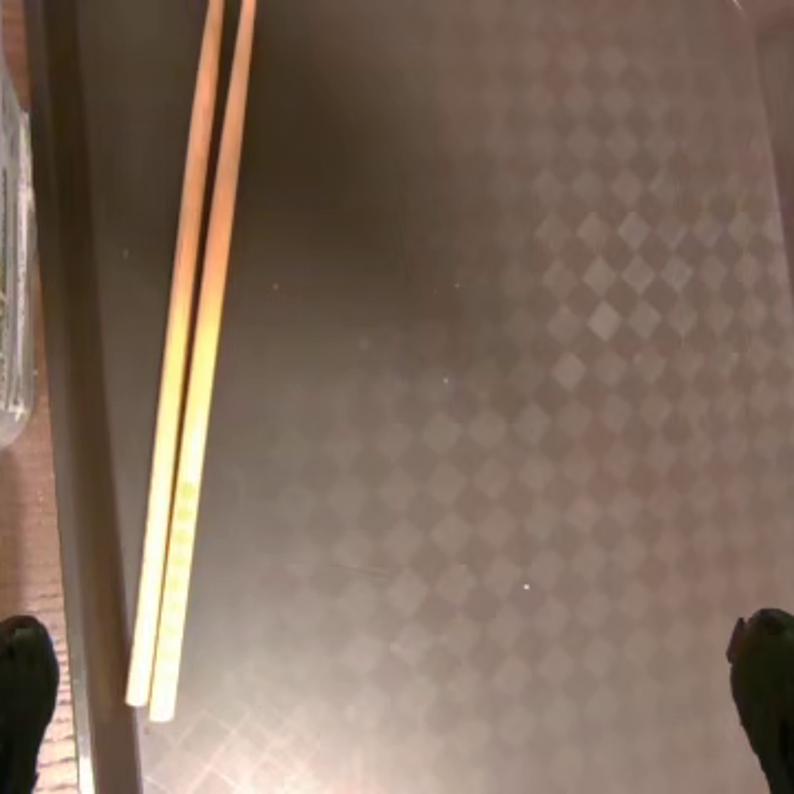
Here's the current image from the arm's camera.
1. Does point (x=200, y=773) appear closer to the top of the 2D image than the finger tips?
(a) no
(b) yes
(a) no
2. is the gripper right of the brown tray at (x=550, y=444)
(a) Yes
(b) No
(b) No
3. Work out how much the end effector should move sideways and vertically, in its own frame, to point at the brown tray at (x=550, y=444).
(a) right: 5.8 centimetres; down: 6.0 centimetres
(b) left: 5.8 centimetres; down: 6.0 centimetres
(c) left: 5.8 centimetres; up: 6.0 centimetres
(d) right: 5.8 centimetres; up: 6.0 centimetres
(a) right: 5.8 centimetres; down: 6.0 centimetres
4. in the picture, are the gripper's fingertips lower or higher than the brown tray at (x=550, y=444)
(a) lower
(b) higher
(a) lower
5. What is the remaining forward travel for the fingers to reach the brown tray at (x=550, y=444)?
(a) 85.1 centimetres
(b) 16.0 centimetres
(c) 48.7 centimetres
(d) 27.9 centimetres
(b) 16.0 centimetres
